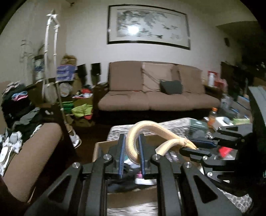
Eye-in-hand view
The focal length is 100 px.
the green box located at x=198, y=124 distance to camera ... 1.6 feet.
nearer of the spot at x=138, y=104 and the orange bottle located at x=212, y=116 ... The orange bottle located at x=212, y=116.
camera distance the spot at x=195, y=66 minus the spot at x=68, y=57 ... 1.3 feet.
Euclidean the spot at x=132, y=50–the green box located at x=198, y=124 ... 5.5 feet.
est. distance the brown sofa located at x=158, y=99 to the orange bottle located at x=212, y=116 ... 2.3 feet.
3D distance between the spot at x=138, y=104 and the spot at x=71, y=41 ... 6.2 feet.
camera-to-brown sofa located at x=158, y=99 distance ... 4.0 feet.
